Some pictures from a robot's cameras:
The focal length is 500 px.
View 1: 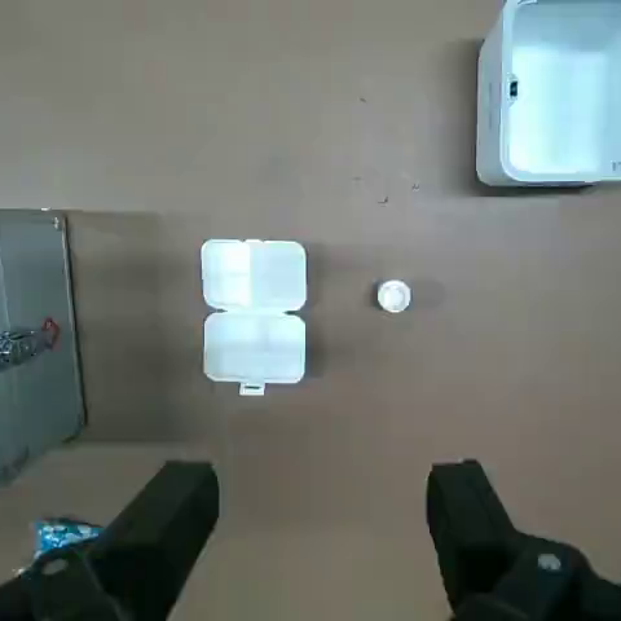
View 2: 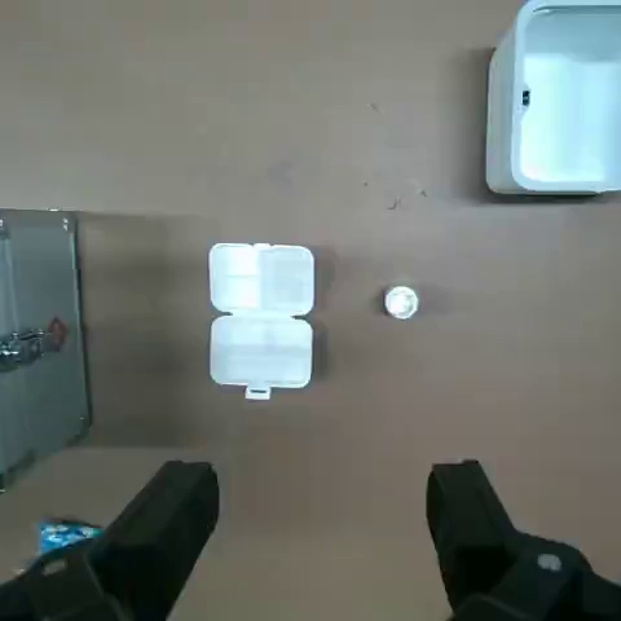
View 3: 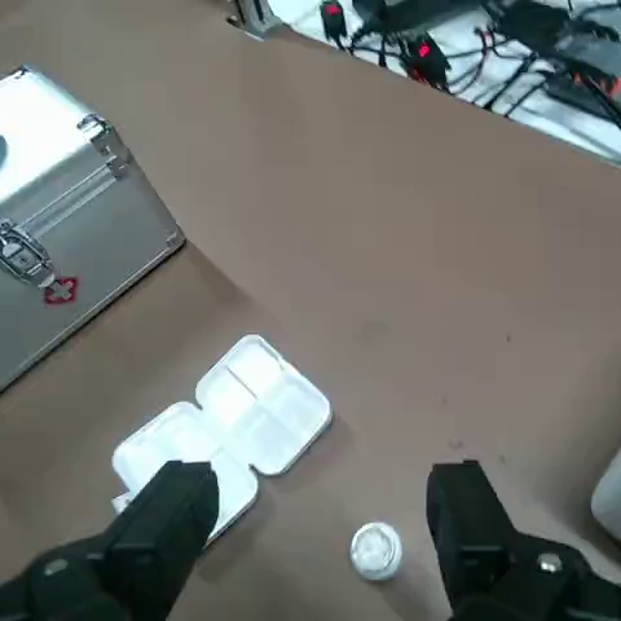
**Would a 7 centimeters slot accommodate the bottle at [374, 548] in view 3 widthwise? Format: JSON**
{"value": true}

